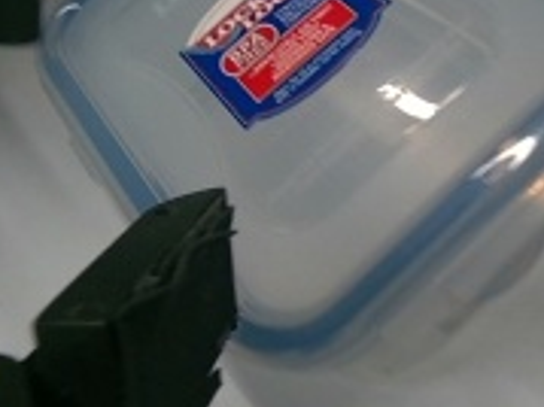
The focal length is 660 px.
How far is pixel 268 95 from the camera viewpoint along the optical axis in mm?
127

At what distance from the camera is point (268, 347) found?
0.108 metres

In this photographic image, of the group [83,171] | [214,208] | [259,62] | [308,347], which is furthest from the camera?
[83,171]

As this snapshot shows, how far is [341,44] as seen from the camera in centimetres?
12.4

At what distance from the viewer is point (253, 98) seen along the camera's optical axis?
0.128 metres

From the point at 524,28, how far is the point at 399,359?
0.257 ft

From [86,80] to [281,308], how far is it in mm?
79

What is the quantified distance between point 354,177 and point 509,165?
0.085 feet

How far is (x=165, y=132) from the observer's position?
0.138m

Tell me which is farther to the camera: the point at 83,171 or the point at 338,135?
the point at 83,171

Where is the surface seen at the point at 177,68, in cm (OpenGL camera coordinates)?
(-1.9, 2.8, -14.3)

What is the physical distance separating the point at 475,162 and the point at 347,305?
3.0cm

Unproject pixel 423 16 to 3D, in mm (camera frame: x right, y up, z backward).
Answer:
(28, 34, -118)

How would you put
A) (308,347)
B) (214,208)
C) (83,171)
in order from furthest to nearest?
1. (83,171)
2. (308,347)
3. (214,208)

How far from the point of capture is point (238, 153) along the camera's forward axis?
0.411 feet

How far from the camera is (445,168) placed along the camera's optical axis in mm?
104

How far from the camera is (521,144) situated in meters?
0.100

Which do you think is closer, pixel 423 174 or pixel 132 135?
pixel 423 174

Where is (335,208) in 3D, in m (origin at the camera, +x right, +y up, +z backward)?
(0.011, -0.001, -0.110)

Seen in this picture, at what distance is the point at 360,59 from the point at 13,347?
13.8 centimetres

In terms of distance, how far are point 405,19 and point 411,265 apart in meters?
0.047

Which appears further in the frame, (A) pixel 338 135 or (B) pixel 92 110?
(B) pixel 92 110

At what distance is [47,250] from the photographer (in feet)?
0.706
